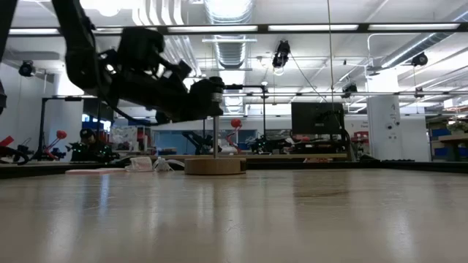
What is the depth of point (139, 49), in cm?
41.3
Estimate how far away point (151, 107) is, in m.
0.44
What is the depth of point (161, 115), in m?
0.52
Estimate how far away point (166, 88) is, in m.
0.45
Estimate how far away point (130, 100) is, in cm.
42.0
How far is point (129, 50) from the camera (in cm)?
41.3
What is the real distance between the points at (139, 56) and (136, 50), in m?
0.01
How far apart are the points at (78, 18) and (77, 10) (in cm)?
1.5
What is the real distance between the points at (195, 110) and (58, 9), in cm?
28.6
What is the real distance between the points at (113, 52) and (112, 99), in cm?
7.7
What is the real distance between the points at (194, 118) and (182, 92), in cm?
9.1
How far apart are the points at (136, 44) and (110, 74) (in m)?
0.07
